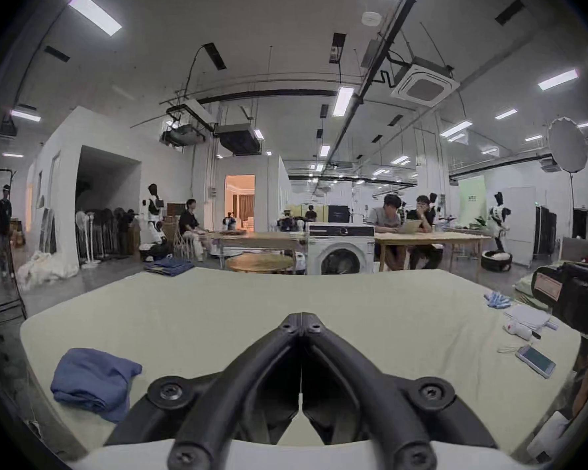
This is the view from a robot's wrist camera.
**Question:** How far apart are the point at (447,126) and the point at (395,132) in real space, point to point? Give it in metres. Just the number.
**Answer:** 2.74

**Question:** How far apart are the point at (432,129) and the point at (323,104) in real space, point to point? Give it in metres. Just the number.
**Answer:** 4.36

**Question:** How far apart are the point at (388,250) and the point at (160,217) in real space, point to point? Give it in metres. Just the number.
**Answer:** 4.15

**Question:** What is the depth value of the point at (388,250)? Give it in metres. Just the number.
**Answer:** 2.17

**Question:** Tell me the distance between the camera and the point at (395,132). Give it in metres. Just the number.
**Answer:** 7.54

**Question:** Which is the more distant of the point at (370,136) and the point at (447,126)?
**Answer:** point at (370,136)

